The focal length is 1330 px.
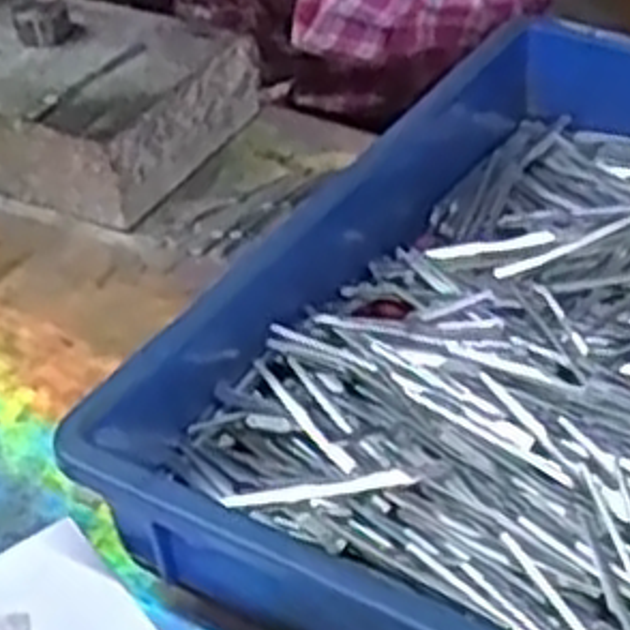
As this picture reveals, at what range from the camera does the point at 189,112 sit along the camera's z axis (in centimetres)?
81.2

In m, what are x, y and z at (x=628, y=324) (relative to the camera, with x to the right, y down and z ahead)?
(0.154, 0.005, 0.652)

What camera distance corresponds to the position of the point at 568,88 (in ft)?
2.596

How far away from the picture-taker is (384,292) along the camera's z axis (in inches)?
27.48

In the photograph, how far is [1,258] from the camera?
2.492 feet

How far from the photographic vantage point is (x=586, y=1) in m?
1.982

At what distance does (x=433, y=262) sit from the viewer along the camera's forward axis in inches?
27.88

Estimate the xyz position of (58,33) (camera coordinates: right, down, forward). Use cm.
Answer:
(-15.9, -17.4, 84.0)

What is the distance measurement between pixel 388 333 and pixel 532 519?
134mm

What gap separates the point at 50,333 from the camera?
71.0 centimetres

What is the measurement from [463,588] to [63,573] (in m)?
0.180

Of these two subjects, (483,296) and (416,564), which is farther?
(483,296)

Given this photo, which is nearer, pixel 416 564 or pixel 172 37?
pixel 416 564

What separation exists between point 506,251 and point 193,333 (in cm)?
17.5

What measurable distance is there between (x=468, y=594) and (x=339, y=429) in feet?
0.373

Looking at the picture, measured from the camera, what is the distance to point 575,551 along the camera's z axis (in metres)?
0.534

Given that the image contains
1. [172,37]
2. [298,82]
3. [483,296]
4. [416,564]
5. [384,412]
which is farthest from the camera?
[298,82]

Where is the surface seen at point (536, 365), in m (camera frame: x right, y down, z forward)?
(0.104, 0.024, 0.623)

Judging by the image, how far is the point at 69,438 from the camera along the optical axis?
54.9 centimetres

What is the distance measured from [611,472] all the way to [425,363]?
10.7 cm

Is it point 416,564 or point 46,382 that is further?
point 46,382

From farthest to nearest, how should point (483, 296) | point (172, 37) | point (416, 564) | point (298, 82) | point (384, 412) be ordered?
point (298, 82) → point (172, 37) → point (483, 296) → point (384, 412) → point (416, 564)

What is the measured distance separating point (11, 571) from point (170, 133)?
12.26 inches
